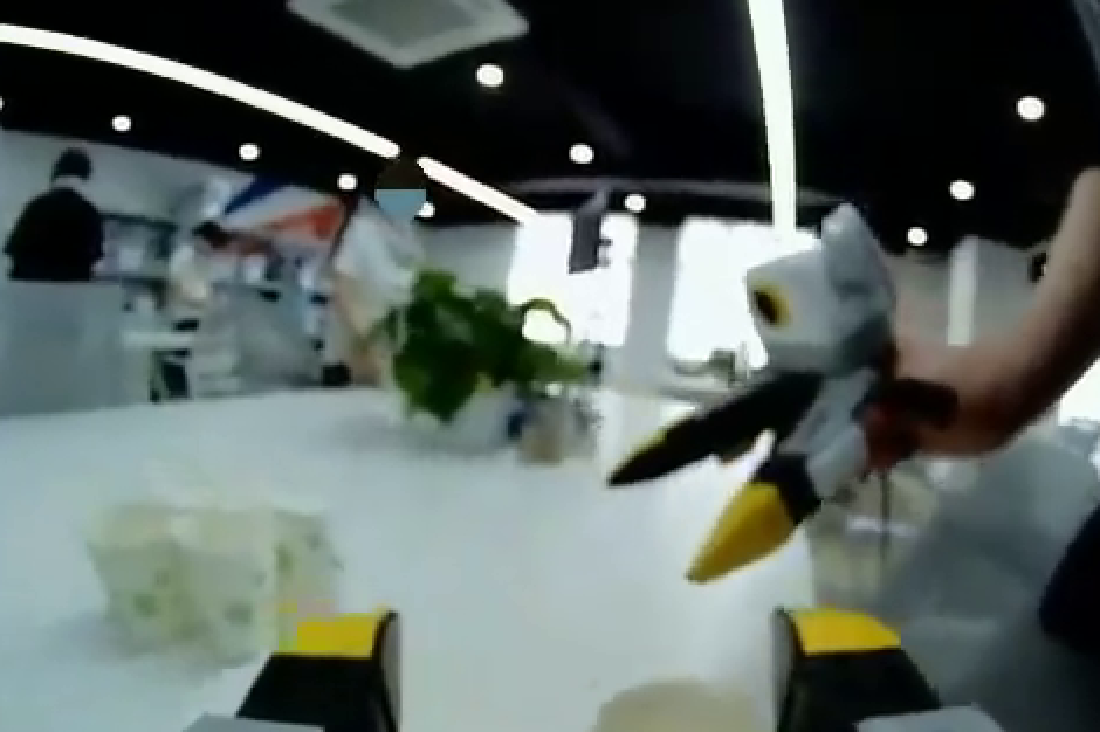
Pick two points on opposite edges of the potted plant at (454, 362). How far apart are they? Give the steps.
Physical size ≈ 27.7 cm
Opposite edges: (406, 402), (531, 300)
Apparent size = sqrt((531 - 406)^2 + (402 - 300)^2) = 161 px
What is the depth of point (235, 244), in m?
3.826
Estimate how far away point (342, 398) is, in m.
1.180
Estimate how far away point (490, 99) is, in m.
3.522
